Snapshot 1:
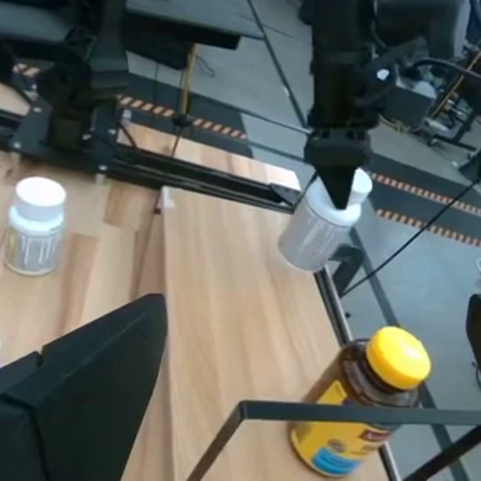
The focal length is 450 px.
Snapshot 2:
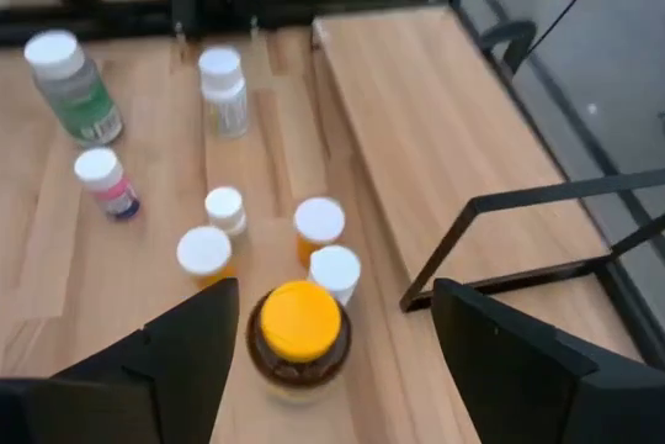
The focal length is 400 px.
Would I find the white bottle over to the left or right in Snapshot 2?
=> Left.
